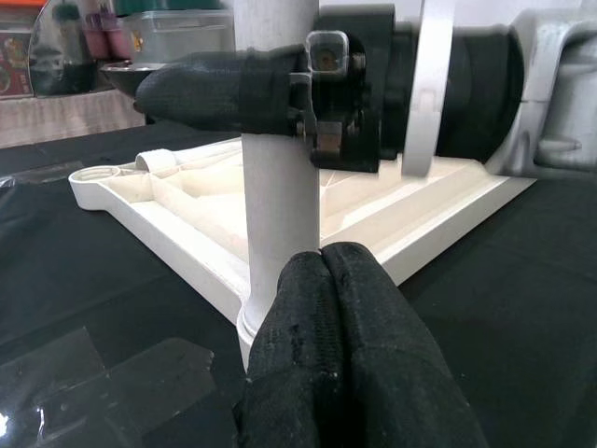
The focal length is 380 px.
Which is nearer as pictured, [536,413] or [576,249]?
[536,413]

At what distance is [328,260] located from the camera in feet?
0.279

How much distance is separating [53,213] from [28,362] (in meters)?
0.219

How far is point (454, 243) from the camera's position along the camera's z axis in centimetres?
35.1

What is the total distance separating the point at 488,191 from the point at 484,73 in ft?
0.922

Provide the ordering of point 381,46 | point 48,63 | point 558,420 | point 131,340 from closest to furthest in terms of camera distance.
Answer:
point 381,46
point 558,420
point 131,340
point 48,63

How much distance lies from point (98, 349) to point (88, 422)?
0.052 metres

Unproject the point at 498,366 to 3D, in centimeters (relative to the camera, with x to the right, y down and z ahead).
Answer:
(11.8, 8.5, 22.2)

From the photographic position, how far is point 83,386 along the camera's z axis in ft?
0.717

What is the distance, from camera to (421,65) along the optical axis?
0.113 m

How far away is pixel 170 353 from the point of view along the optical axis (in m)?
0.238

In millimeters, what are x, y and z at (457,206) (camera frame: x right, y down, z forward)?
(141, -15, 337)

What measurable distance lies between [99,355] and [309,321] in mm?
227

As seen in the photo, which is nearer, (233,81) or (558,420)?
(233,81)

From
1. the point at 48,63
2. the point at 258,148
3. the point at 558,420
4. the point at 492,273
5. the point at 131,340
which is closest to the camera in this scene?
the point at 258,148

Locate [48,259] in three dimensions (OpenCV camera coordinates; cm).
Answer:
(-22.5, 3.2, 33.2)

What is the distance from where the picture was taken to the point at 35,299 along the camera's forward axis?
0.940 feet

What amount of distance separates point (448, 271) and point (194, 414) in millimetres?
218

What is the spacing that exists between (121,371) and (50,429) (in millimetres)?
42

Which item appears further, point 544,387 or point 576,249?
point 576,249

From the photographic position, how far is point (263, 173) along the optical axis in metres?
0.153

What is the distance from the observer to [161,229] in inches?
12.20

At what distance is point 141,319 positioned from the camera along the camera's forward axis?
0.265 metres
